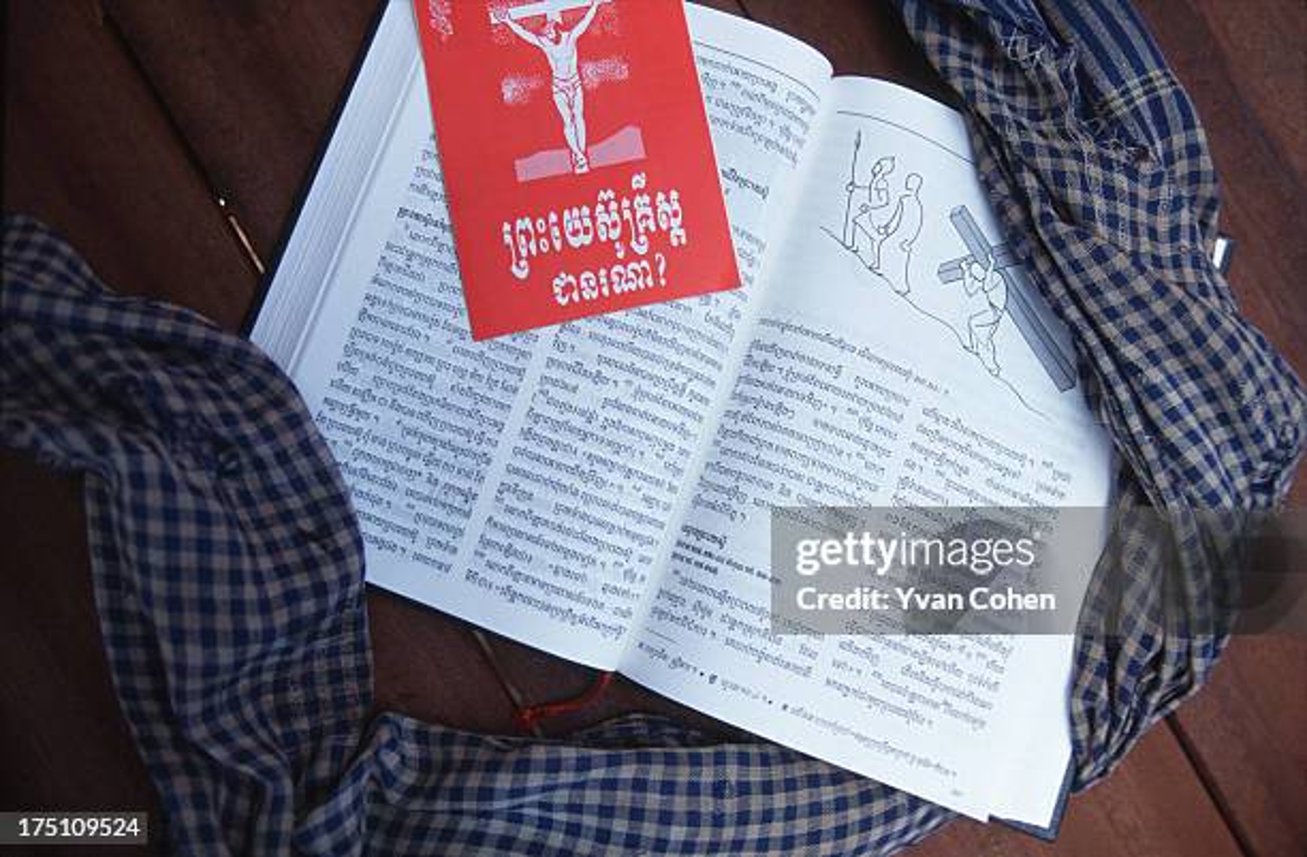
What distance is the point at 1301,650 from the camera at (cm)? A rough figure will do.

59 centimetres

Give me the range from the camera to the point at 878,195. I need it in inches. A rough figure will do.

22 inches

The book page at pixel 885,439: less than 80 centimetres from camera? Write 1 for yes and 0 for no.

1

